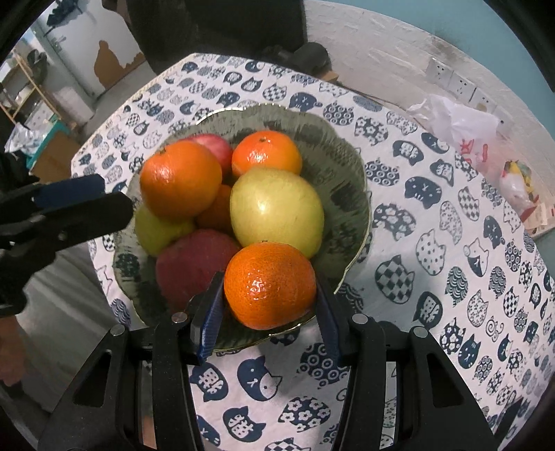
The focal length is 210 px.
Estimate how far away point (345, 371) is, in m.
0.131
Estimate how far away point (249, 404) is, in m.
0.128
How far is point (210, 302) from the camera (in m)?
0.088
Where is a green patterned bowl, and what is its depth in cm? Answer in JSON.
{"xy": [332, 165], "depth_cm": 19.4}
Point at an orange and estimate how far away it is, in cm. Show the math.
Location: (269, 279)
Opposite edges: (227, 299), (312, 268)
Span in pixels = √((312 − 227)² + (299 − 268)²) = 90 px
Real span ≈ 4.4 cm
Depth = focal length × real span / span in pixels = 210 × 4.4 / 90 = 10.3 cm
